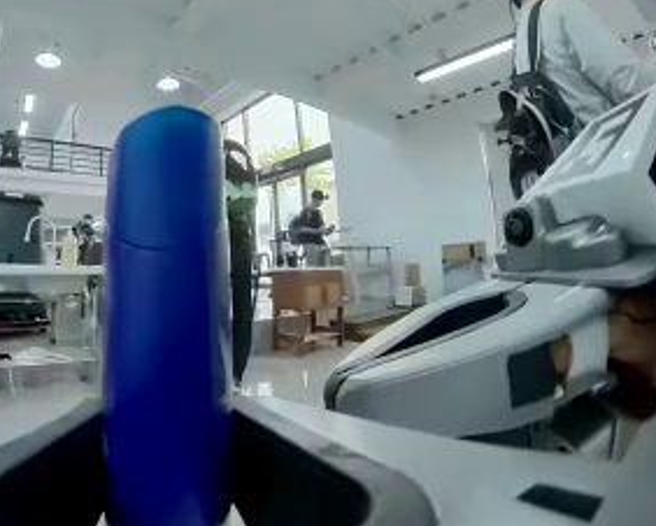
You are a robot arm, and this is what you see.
Is the surface at x=317, y=3 less than 5 meters out from the lens? Answer yes or no. yes
Is the surface at x=215, y=33 less than 4 meters out from the lens? Answer yes or no. yes
Is the surface at x=257, y=52 less than 5 meters out from the lens? Answer yes or no. yes
Is the surface at x=189, y=22 less than 5 meters out from the lens? Answer yes or no. yes
Is the surface at x=429, y=126 less than 9 meters out from the lens? Answer yes or no. yes
Is the surface at x=324, y=152 less than 2.9 meters out from the lens? Answer yes or no. no
Give the depth of the surface at x=359, y=331 relative to the camera. Roughly 3.77 meters from the viewpoint.
Distance from the surface at x=257, y=52 to the surface at x=324, y=152? About 2.42 meters apart.
